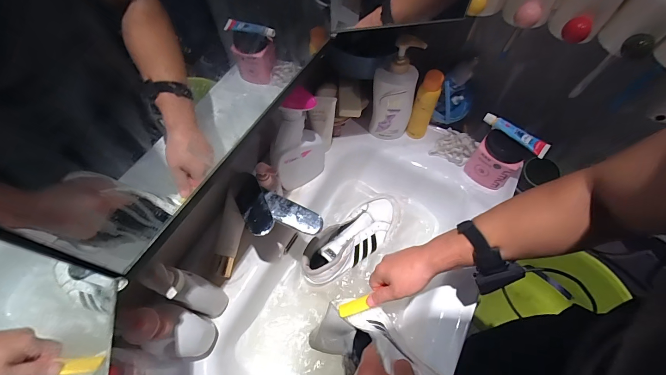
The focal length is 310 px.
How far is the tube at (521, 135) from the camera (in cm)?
59.2
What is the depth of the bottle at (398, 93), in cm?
64.0
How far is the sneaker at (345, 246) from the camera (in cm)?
68.8
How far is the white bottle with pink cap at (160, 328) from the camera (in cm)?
46.5
